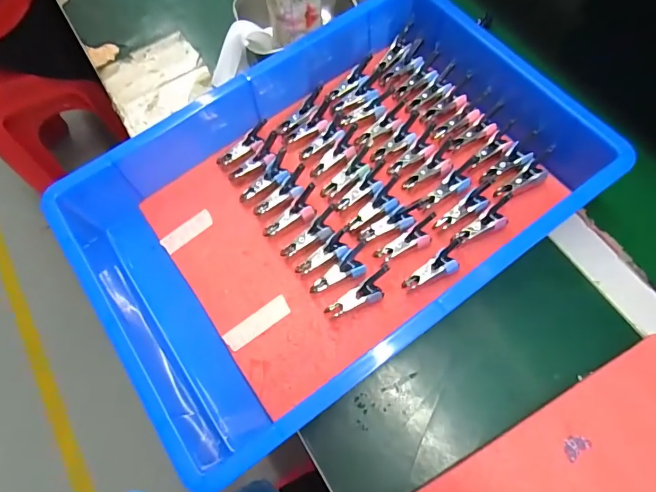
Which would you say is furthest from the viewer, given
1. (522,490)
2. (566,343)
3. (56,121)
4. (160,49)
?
(56,121)

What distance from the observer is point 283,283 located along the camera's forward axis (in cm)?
39.9

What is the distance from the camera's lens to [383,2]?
17.41 inches

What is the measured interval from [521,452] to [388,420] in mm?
107

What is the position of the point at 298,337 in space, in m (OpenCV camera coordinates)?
(-0.027, 0.082, 0.382)

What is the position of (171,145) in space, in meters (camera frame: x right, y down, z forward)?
(-0.158, -0.101, 0.423)

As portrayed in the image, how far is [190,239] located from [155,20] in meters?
0.338

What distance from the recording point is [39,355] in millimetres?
1112

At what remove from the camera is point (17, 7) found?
0.742 m

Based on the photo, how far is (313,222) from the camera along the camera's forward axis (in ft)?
1.330

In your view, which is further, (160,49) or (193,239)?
(160,49)

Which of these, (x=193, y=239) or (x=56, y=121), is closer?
(x=193, y=239)

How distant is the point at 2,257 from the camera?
124.6 cm

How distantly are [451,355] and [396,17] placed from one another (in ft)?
1.176

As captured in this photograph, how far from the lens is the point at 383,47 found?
477 mm

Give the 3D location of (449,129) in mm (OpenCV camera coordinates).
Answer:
(125, -121, 443)

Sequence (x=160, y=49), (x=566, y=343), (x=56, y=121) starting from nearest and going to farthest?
(x=566, y=343)
(x=160, y=49)
(x=56, y=121)

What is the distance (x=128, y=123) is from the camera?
1.608 ft

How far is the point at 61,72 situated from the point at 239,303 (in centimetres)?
84.1

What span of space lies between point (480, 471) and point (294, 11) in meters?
0.461

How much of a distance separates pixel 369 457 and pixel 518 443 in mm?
122

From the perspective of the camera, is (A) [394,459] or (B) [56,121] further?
(B) [56,121]

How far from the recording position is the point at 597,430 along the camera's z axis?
34.8cm
